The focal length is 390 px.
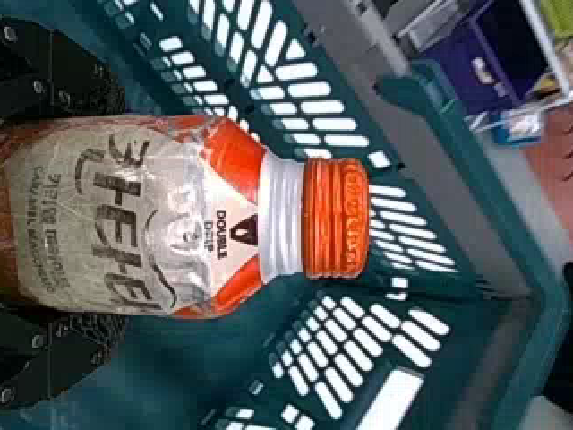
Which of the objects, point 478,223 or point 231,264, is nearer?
point 231,264

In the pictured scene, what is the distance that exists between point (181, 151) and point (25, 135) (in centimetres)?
5.8

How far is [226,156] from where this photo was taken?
116 millimetres

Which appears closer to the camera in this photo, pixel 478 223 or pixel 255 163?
pixel 255 163

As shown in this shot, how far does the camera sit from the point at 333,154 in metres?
0.271

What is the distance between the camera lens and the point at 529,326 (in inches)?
8.93

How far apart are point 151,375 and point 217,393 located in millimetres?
68

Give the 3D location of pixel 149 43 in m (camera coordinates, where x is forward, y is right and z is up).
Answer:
(0.325, -0.117, 0.146)

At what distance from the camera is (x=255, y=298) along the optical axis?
0.403 meters

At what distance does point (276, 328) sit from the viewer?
16.14 inches

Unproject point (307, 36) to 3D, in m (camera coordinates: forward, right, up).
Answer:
(0.209, 0.011, 0.096)

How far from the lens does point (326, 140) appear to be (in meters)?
0.264

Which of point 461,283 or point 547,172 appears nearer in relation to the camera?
point 461,283

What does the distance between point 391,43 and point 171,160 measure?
13.3 centimetres

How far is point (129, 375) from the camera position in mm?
339

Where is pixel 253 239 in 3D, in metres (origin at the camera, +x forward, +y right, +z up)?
(0.117, -0.010, -0.007)

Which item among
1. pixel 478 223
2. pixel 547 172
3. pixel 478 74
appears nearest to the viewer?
pixel 478 223

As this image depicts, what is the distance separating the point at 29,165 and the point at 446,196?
0.674 ft

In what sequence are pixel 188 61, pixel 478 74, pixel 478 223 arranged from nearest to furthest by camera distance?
pixel 478 223, pixel 188 61, pixel 478 74

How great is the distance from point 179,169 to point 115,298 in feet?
0.155

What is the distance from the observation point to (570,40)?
4.639 feet

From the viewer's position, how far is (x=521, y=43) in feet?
4.979
